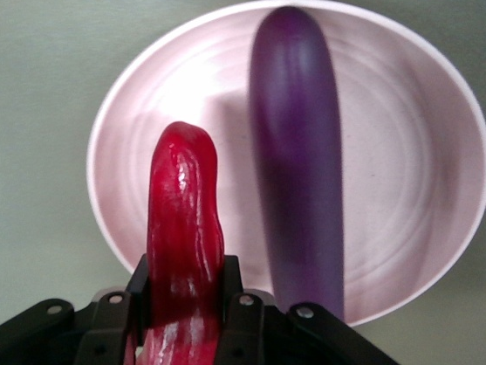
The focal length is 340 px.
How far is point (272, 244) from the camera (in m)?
0.175
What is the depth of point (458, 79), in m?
0.134
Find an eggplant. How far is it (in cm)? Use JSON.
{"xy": [296, 165], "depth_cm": 14.4}
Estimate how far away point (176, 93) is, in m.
0.173
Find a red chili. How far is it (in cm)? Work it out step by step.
Position in the image: (183, 233)
Opposite edges: (147, 242), (223, 247)
Span in the image = √((223 − 147)² + (247 − 242)²) = 76 px
Actual span ≈ 2.9 cm
Depth = focal length × actual span / span in the image = 340 × 2.9 / 76 = 13.0 cm
